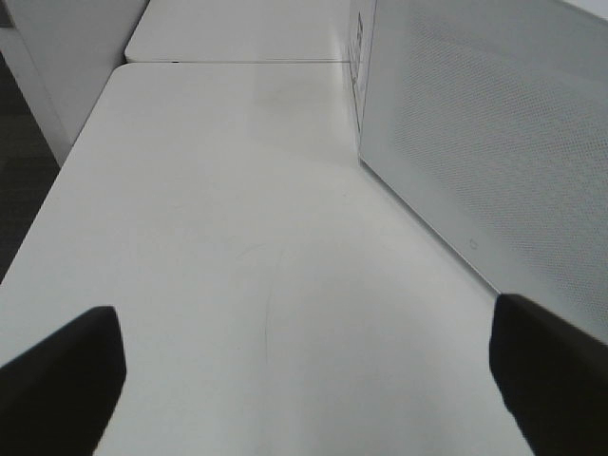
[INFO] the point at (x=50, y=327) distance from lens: 40.9 cm.
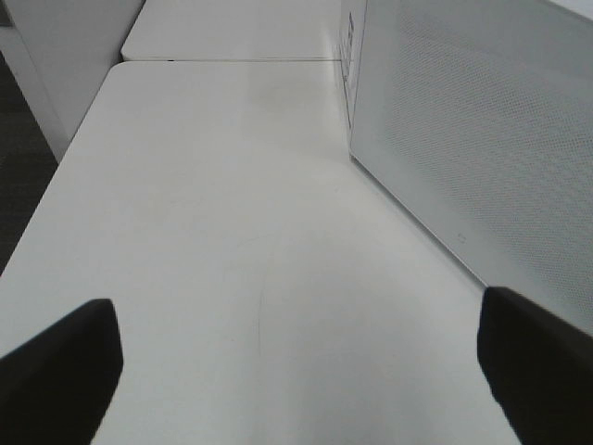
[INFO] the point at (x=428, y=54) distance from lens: 36.9 cm.
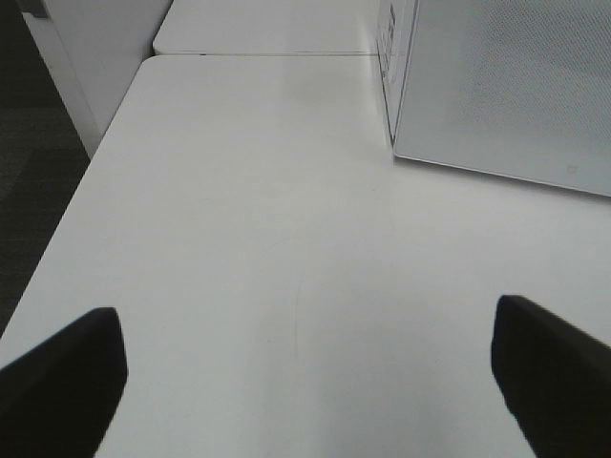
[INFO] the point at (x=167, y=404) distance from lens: 36.1 cm.
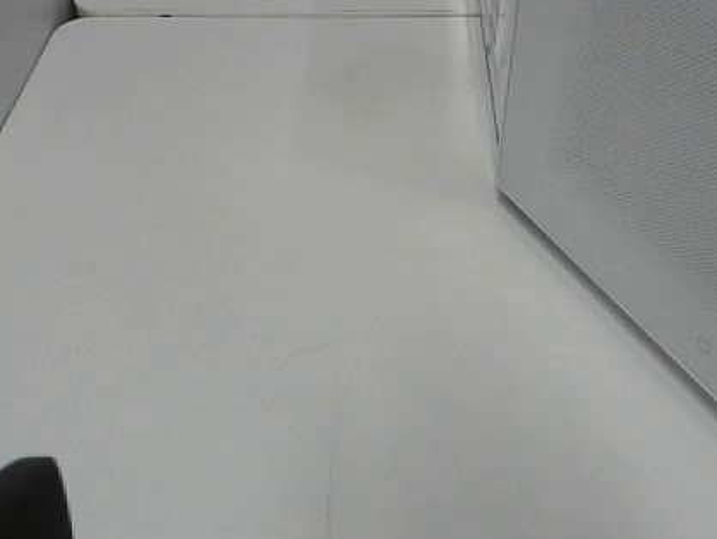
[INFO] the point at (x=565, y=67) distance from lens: 43.0 cm.
